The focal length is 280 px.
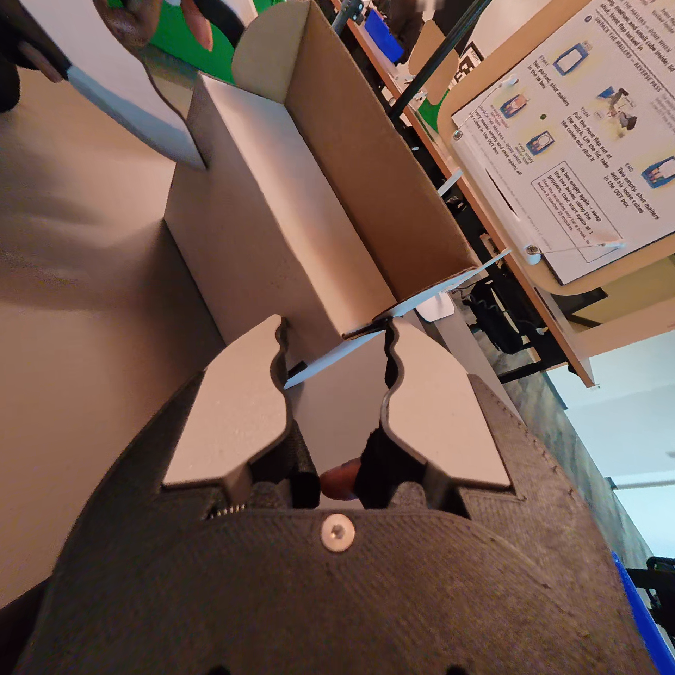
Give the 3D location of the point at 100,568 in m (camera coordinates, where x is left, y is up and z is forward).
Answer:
(0.040, -0.039, 0.049)

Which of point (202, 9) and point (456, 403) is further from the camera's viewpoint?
point (202, 9)

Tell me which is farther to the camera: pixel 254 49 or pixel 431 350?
pixel 254 49

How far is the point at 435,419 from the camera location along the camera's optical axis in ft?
0.25

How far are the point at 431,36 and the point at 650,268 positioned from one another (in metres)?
4.67

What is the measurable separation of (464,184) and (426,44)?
0.84m

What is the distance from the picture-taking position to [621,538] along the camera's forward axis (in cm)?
305.1

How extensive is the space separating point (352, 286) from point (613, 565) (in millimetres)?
118

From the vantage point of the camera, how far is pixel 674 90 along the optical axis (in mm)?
308

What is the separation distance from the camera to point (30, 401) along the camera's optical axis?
0.13 meters

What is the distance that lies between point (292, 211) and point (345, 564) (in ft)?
0.45

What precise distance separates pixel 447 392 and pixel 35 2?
0.643 ft

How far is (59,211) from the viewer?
167 millimetres

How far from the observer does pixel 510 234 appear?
37.8 centimetres

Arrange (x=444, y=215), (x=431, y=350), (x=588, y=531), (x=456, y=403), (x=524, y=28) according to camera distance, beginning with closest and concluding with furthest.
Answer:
(x=588, y=531)
(x=456, y=403)
(x=431, y=350)
(x=444, y=215)
(x=524, y=28)

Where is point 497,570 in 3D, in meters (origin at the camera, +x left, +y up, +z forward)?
(-0.026, -0.037, 0.046)

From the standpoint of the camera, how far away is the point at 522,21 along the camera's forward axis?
343.9cm

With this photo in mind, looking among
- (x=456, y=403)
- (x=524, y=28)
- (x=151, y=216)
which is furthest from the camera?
(x=524, y=28)

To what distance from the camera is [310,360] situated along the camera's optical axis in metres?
0.14

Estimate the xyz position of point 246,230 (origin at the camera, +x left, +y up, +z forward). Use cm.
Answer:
(4.7, 5.5, 14.7)

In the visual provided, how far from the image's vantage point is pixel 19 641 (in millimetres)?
94

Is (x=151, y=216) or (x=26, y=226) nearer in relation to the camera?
(x=26, y=226)

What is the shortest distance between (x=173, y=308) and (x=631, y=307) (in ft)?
18.78
